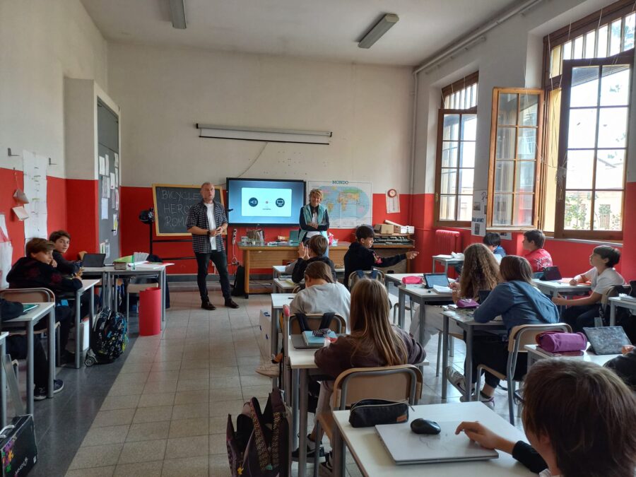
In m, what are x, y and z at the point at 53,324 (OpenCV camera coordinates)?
(-1.82, 0.59, 3.10)

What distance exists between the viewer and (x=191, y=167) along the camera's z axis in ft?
25.3

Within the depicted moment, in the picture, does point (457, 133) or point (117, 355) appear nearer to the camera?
point (117, 355)

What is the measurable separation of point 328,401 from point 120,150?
21.5 ft

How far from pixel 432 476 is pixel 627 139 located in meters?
4.71

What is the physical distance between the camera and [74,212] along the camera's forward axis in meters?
5.55

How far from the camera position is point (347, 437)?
4.42 feet

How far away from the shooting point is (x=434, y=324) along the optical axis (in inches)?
140

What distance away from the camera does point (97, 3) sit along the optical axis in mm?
5996

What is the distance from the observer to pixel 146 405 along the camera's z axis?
313 centimetres

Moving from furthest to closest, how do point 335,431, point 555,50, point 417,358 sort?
point 555,50
point 417,358
point 335,431

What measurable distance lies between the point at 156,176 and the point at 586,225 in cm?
632

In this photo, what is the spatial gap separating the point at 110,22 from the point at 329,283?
19.3ft

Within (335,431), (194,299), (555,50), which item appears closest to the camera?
(335,431)

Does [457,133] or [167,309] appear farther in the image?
[457,133]

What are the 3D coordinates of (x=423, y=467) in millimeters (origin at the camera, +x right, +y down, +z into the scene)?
(279, 604, 1188)

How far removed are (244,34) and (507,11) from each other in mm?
3802

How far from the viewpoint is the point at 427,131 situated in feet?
26.6

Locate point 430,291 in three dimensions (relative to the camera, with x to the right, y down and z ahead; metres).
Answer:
(0.95, 0.45, 3.80)

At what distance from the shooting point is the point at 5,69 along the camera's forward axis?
3.75 meters

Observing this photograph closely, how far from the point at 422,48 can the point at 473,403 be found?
7065 mm

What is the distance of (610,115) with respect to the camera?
4695 mm

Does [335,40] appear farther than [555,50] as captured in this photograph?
Yes
